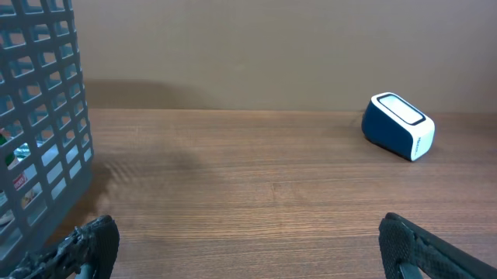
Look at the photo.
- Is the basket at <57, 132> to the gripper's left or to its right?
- Left.
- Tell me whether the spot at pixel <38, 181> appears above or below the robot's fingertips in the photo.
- Above.
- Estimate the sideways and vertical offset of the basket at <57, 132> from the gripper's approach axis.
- 0.206 m to the left, 0.038 m down.
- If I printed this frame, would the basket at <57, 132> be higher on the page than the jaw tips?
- Yes.
